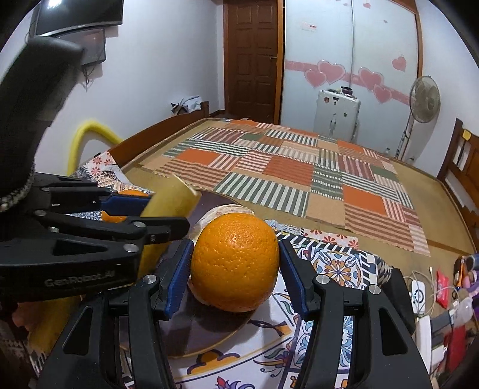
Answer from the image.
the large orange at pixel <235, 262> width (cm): 5.0
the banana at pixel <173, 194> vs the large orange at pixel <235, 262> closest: large orange
